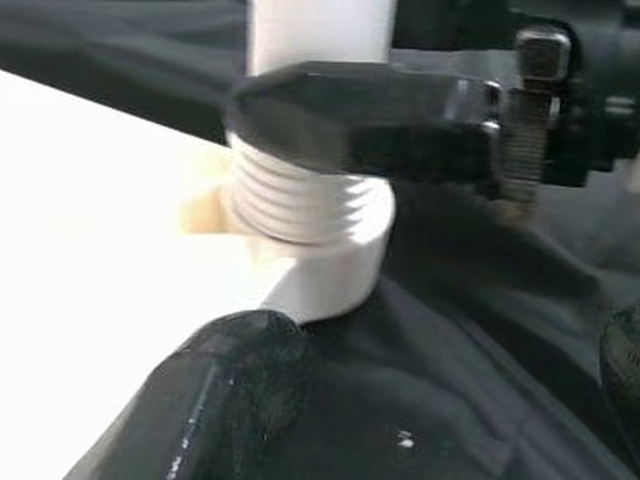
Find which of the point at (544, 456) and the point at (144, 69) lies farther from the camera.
the point at (144, 69)
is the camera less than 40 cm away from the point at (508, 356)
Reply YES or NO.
YES
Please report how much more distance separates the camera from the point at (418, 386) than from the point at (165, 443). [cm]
14.4 cm
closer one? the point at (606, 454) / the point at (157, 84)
the point at (606, 454)
